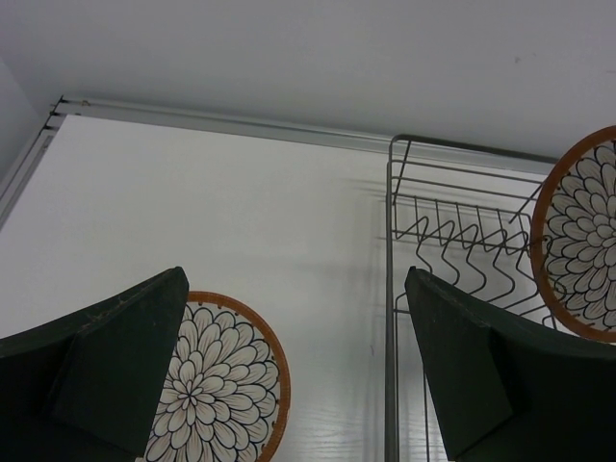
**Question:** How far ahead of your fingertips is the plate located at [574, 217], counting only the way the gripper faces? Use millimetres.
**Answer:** 153 millimetres

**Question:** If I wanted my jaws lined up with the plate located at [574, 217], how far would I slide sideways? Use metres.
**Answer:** 0.255 metres right

